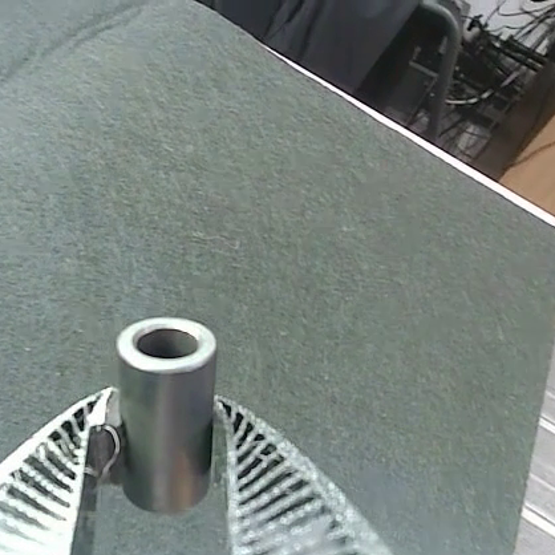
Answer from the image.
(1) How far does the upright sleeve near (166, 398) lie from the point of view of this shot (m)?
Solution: 0.104 m, roughly.
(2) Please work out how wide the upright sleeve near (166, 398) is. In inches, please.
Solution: About 0.7 in, judging by the image.
